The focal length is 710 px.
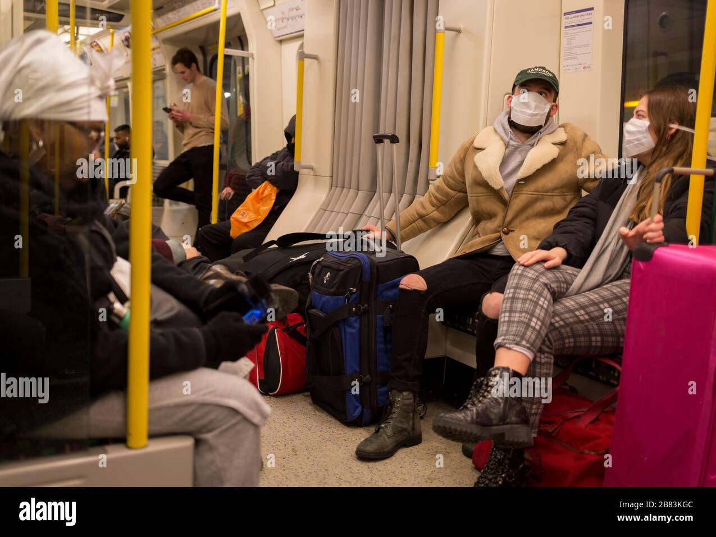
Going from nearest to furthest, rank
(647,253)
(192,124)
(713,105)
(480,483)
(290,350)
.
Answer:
(647,253), (480,483), (713,105), (290,350), (192,124)

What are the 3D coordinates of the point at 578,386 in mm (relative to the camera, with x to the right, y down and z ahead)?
(842, 451, 2707)

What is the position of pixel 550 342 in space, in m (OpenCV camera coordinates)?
(0.65, 0.25, 2.39)

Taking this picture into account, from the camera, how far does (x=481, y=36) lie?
142 inches

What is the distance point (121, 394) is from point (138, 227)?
0.32 metres

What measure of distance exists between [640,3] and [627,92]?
42 centimetres

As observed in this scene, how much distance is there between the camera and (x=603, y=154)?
3234mm

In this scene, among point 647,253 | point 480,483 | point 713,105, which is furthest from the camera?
point 713,105

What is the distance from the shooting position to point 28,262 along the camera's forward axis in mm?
1270

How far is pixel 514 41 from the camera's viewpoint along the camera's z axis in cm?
361

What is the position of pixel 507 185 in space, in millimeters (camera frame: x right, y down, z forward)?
(685, -380, 3252)

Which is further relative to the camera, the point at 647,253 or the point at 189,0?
the point at 189,0

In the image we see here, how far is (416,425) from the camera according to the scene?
9.81 feet

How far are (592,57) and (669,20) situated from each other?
366 millimetres

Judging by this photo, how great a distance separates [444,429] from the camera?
2112 mm

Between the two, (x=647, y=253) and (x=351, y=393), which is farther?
(x=351, y=393)

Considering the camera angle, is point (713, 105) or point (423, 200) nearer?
point (713, 105)

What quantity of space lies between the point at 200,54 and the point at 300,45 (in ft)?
8.31

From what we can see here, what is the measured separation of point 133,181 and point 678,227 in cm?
181

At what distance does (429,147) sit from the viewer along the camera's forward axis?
4.08 meters

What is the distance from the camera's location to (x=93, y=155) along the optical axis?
129 cm

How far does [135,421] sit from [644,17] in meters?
3.10

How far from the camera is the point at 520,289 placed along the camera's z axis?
245cm
